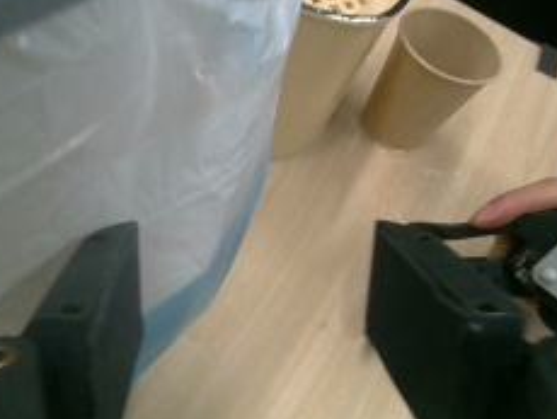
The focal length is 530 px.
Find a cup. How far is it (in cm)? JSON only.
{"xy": [417, 90], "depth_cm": 34.5}
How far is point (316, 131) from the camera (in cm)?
37.0
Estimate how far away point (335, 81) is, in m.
0.312
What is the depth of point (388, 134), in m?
0.389
